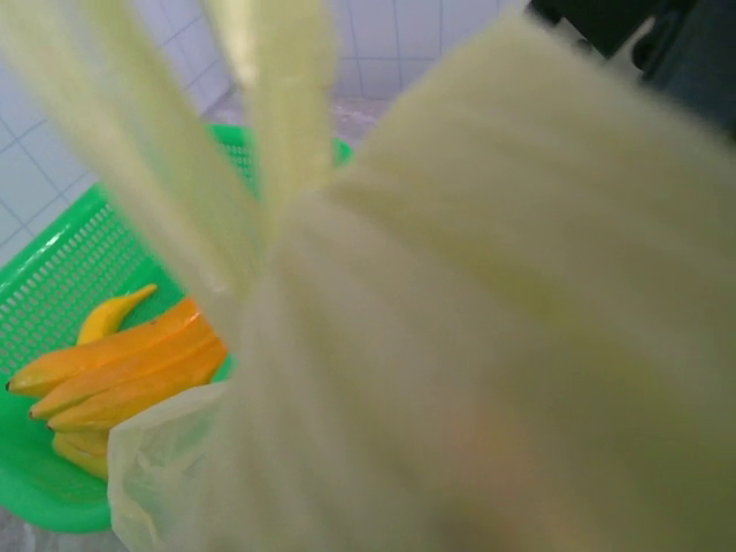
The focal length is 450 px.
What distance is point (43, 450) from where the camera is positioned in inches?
13.47

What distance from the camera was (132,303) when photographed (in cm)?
45.5

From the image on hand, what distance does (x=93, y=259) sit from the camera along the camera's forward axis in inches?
17.61

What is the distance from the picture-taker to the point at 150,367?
1.124ft

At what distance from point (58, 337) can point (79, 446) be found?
5.70 inches

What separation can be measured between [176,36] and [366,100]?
1.013 feet

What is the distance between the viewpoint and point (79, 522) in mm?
246

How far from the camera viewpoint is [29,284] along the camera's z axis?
39.9 centimetres

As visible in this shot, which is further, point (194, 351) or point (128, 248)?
point (128, 248)

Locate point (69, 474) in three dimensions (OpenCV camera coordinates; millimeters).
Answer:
(-207, 137, 311)

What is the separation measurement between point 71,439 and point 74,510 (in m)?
0.097

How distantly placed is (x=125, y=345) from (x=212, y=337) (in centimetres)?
6.8

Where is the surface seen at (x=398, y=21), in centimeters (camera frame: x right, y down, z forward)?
(4.6, -37.4, 65.1)

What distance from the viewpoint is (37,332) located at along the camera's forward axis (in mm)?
409

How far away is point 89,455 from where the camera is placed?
0.321 metres

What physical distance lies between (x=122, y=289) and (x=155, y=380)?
0.192m

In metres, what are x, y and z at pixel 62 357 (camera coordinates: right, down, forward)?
(-0.223, 0.058, 0.327)

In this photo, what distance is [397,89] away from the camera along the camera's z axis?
733 millimetres

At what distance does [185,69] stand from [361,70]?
282 mm
